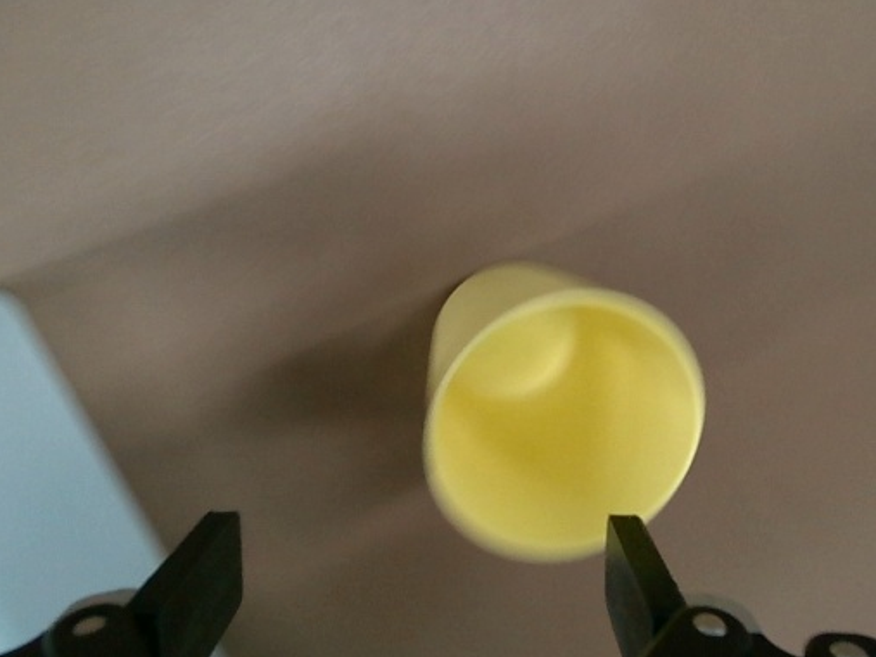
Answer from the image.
How far across, left or right, is the cup at pixel (x=564, y=410) from the jaws?
Right: 4.6 cm.

Along the gripper's pointing direction, would the cup at pixel (x=564, y=410) lie beyond a 20 cm advance? True or false?
False.

